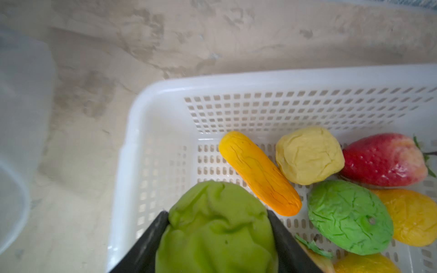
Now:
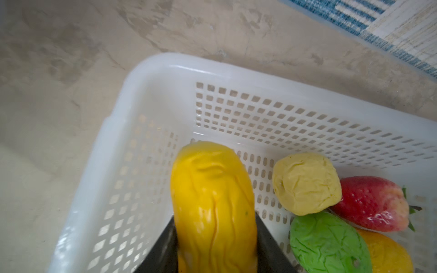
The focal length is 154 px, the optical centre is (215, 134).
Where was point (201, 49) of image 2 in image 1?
[196, 58]
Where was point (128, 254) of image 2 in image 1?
hidden
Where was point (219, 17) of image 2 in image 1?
[205, 25]
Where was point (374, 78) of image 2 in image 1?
[372, 33]
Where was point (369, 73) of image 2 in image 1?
[365, 29]
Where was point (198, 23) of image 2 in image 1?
[188, 36]
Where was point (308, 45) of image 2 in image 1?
[294, 23]
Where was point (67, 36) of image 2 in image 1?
[90, 81]
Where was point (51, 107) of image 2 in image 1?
[89, 139]
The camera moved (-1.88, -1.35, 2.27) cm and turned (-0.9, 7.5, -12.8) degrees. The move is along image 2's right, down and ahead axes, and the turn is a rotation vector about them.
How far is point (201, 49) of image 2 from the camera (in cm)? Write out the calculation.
In image 1: (196, 58)
Lens distortion: small, but non-square pixels can throw off triangulation
Depth by eye ≈ 24.6 cm
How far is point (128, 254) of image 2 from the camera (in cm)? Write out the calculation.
In image 1: hidden, so can't triangulate
Depth by eye ≈ 15.0 cm
